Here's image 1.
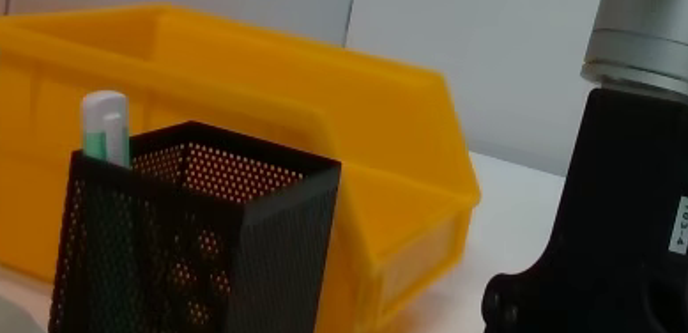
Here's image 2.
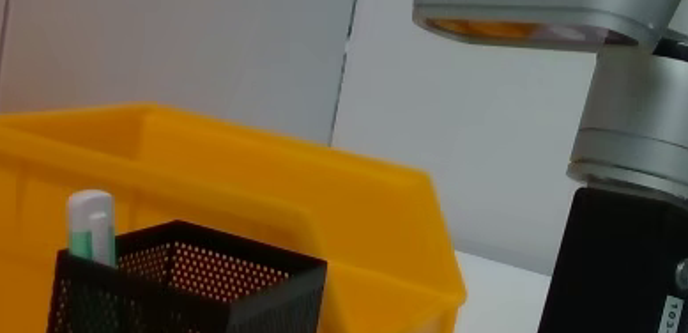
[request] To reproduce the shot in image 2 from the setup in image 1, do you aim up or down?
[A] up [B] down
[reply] A
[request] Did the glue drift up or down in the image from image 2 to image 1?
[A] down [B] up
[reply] B
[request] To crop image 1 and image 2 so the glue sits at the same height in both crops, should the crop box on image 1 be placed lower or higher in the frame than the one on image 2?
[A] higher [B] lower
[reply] A
